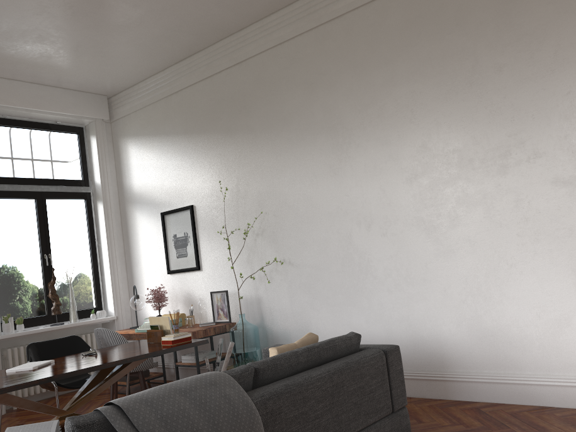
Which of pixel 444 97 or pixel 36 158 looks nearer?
pixel 444 97

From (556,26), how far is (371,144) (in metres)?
1.78

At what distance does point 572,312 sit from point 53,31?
5.52 metres

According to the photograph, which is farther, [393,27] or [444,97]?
[393,27]

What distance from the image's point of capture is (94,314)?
24.7 feet

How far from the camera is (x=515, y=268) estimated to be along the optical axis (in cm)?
440

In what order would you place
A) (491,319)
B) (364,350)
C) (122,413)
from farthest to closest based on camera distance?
1. (491,319)
2. (364,350)
3. (122,413)

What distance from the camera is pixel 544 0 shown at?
4.26m

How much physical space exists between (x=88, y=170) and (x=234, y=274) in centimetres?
300

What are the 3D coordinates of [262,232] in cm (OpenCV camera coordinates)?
(-29, 19, 619)

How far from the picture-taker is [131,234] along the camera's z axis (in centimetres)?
783

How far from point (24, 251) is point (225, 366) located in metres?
3.31

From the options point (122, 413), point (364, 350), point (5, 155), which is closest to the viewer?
point (122, 413)

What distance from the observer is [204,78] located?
22.2 ft

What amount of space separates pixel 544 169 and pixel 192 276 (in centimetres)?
432

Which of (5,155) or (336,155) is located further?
(5,155)

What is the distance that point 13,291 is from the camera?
6994mm

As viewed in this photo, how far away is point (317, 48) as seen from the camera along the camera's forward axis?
18.6 feet

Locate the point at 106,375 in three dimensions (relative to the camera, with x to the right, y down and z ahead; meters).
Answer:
(-1.57, 1.38, 4.79)

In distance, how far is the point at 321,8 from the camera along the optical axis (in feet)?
18.3

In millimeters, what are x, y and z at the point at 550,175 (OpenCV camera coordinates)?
(1995, -310, 4231)

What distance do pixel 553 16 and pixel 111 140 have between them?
5.96 metres

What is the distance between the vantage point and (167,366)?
24.0 ft
